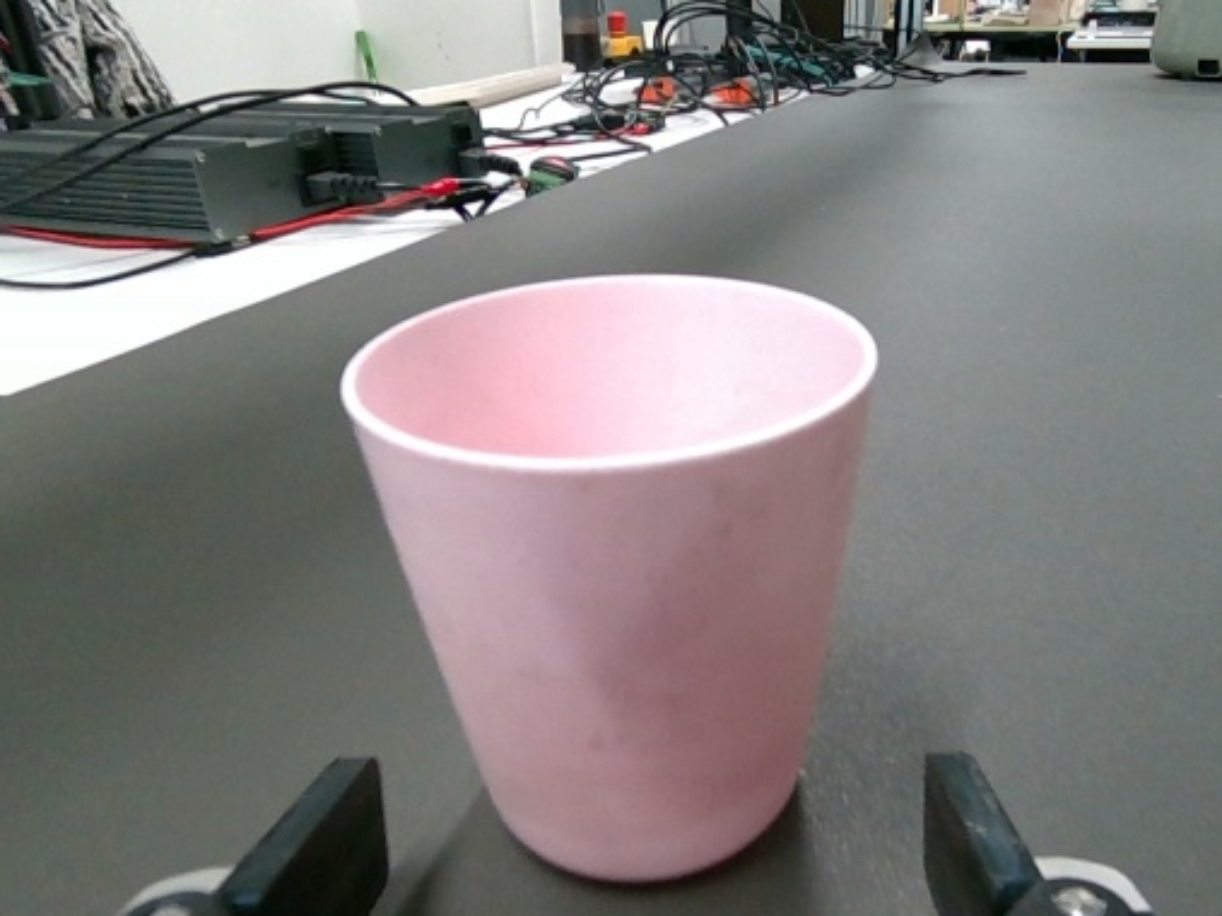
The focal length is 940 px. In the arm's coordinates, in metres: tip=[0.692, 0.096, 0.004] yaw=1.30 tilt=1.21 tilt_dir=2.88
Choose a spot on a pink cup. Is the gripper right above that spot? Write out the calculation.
Pink cup: at (611, 461)
Where the gripper would land: (660, 819)
Gap right in the image: about 0.002 m
Gap up in the image: about -0.027 m, ignoring height (the point only appears above the landing spot because of the viewpoint)
Image right, in the arm's axes = (cos(yaw), sin(yaw)) = (cos(1.30), sin(1.30)) = (0.267, 0.964)
Image up, in the arm's axes = (-sin(yaw), cos(yaw)) = (-0.964, 0.267)
Move = gap right * image right + gap up * image up = 0.002 * (0.267, 0.964) + (-0.027) * (-0.964, 0.267) = (0.027, -0.005) m
Goal = tip + move = (0.692, 0.096) + (0.027, -0.005) = (0.719, 0.091) m
Length of the move = sqrt(0.027^2 + (-0.005)^2) = 0.027 m
Lined up (within 0.02 m)? 0.027 >= 0.02, so no
